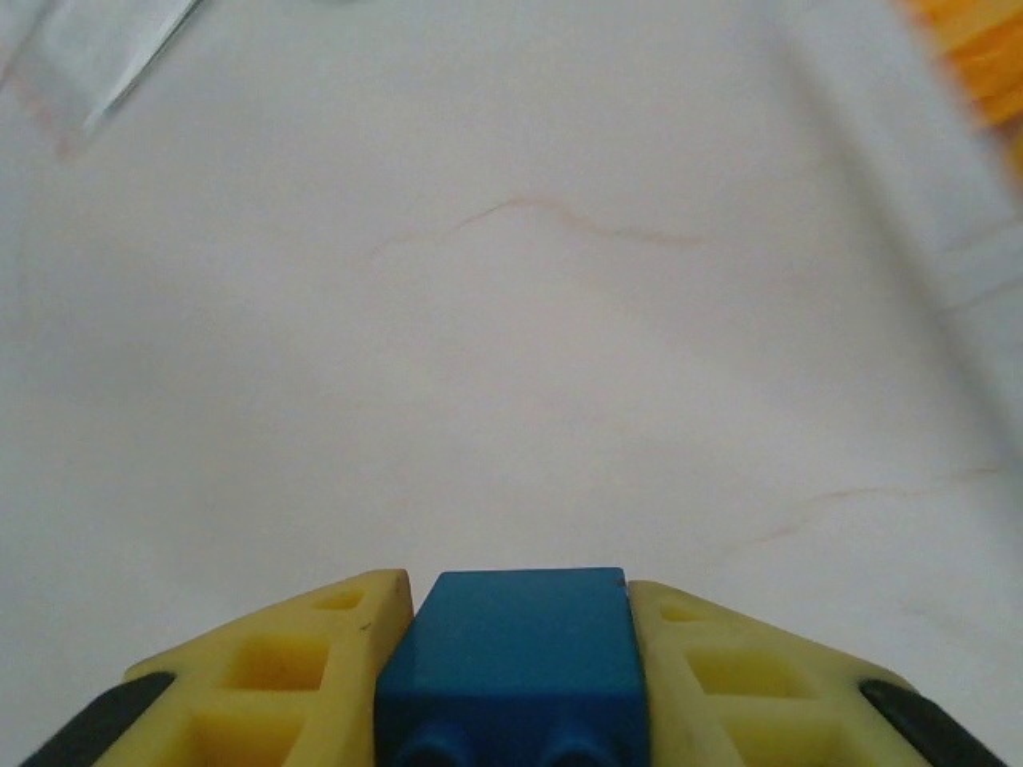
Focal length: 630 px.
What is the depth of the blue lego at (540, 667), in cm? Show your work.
Real span ≈ 2.8 cm
Opposite edges: (386, 667), (641, 667)
Apparent span = 641 − 386 = 255 px
Depth = focal length × real span / apparent span = 630 × 2.8 / 255 = 6.9 cm
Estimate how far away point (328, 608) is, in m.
0.08
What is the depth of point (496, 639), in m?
0.07
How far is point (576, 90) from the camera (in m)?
0.25
